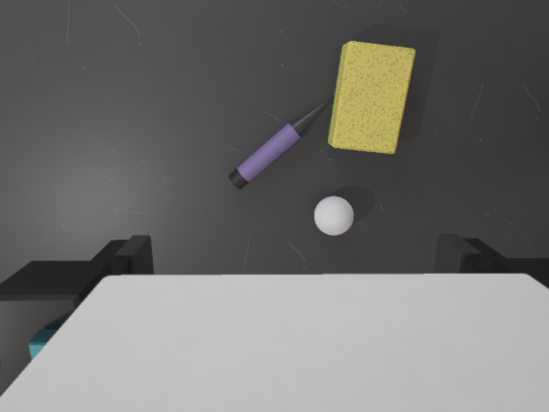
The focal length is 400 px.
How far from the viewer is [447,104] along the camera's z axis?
404 mm

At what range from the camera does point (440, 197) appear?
16.96 inches

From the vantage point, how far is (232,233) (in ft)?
1.416

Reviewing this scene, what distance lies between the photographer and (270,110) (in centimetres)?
39.7

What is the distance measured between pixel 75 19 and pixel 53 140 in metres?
0.117

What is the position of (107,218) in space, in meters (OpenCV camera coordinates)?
(-0.178, 0.013, 0.421)

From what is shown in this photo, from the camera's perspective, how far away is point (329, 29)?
1.244ft

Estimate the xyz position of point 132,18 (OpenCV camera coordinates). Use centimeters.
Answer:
(-13.1, -17.4, 36.8)

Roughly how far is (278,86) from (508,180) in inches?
10.33

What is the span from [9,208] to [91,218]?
3.37 inches

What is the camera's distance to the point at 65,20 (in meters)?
0.366

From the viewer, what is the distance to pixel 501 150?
419mm

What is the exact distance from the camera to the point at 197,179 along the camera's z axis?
0.413m
